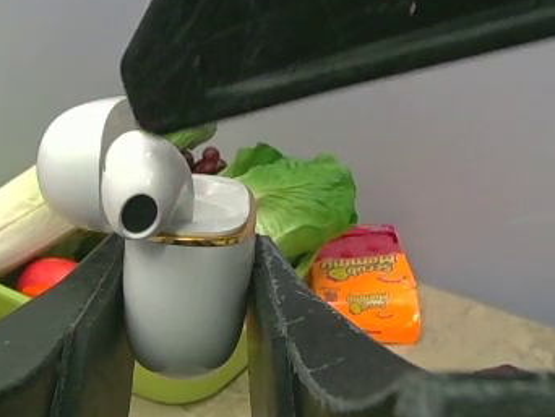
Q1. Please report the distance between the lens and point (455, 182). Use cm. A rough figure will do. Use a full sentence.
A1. From the viewpoint of this photo, point (455, 182) is 72cm away.

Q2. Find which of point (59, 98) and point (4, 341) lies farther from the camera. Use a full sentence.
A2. For point (59, 98) versus point (4, 341), the deeper object is point (59, 98).

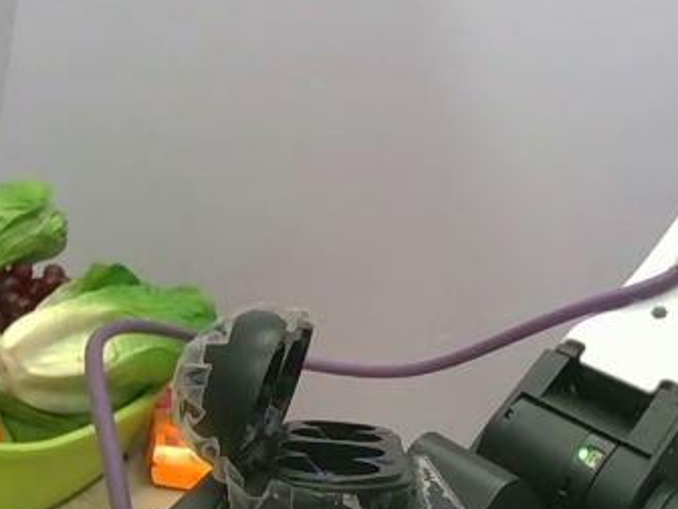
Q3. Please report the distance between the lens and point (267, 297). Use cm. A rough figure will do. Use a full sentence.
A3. From the viewpoint of this photo, point (267, 297) is 85cm away.

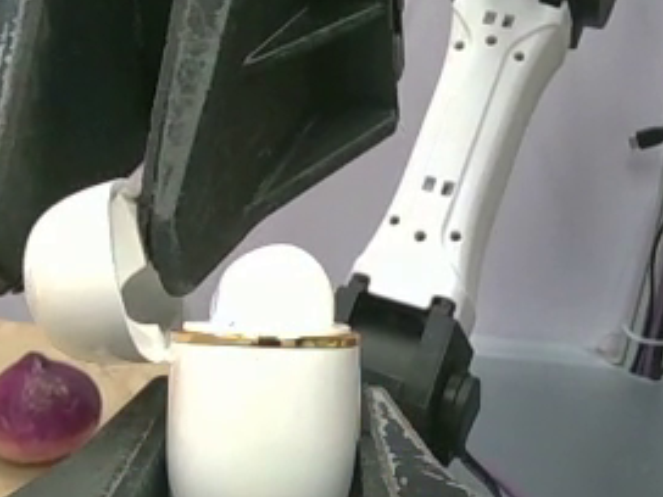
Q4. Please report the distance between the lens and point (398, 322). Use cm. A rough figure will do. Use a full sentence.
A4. From the viewpoint of this photo, point (398, 322) is 49cm away.

